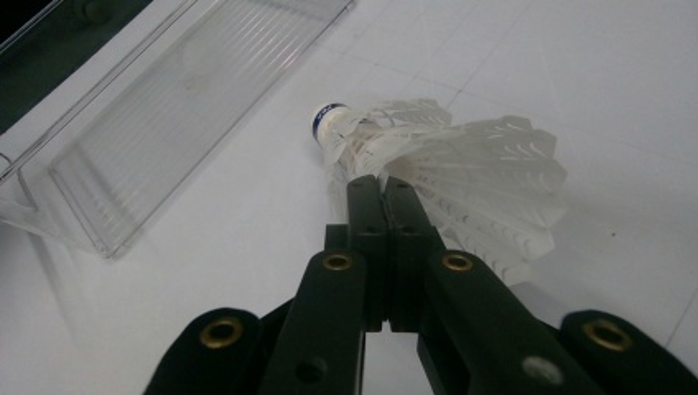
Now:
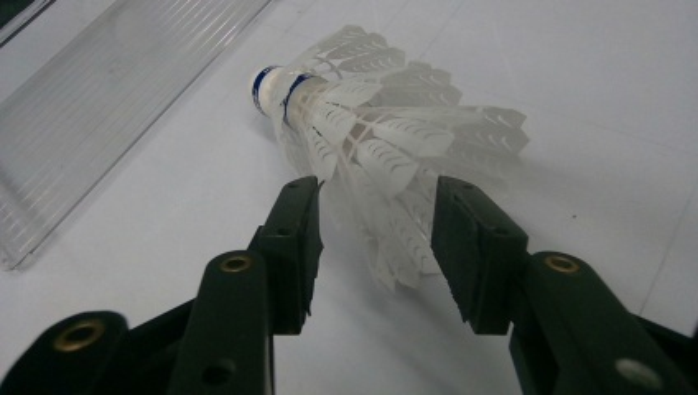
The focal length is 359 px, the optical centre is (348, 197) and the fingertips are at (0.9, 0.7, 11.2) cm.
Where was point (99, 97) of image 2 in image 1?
[178, 111]
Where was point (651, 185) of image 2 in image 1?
[693, 207]
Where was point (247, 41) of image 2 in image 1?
[308, 62]
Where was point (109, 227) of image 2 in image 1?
[187, 226]
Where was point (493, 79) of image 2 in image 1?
[538, 103]
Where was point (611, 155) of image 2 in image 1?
[653, 177]
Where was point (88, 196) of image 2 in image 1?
[169, 198]
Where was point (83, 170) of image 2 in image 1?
[164, 175]
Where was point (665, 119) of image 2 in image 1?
out of view
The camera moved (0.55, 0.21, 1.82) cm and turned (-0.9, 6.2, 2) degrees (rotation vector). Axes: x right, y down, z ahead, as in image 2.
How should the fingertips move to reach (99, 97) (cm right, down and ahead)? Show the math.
Same point in image 1: (178, 111)
Lens distortion: small
Without the rotation = (178, 111) rotated by (0.9, -6.2, -2) degrees = (124, 107)
Shift in x = 124 - 99 = 25 px
Pixels from centre = 124 - 348 = -224 px
Depth = (focal length · move right - pixels from centre · move ahead) / shift = (359 · 0.55 - (-224) · 1.82) / 25 = (197.45 - (-407.68)) / 25 = 605.13 / 25 = 24.2 cm
Right of the camera ≈ -17.0 cm
Down from the camera ≈ -6.8 cm
From the fingertips = (right, down, depth) - fingertips = (-17.0, -6.8, 24.2) - (0.9, 0.7, 11.2) = (-17.9, -7.5, 13.0) cm
Between the fingers? no
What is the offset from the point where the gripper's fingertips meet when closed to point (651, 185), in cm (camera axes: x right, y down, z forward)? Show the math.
Same point in image 1: (693, 207)
Lens distortion: small
Without the rotation = (693, 207) rotated by (0.9, -6.2, -2) degrees = (625, 190)
Shift in x = 625 - 651 = -26 px
Pixels from centre = 625 - 348 = 277 px
Depth = (focal length · move right - pixels from centre · move ahead) / shift = (359 · 0.55 - 277 · 1.82) / (-26) = (197.45 - 504.14) / (-26) = -306.69 / (-26) = 11.8 cm
Right of the camera = (x - centre x) · depth / focal length = (651 - 348) · 11.8 / 359 = 10.0 cm
Down from the camera = (y - centre y) · depth / focal length = (185 - 197) · 11.8 / 359 = -0.4 cm
From the fingertips = (right, down, depth) - fingertips = (10.0, -0.4, 11.8) - (0.9, 0.7, 11.2) = (9.1, -1.1, 0.6) cm
Between the fingers? no
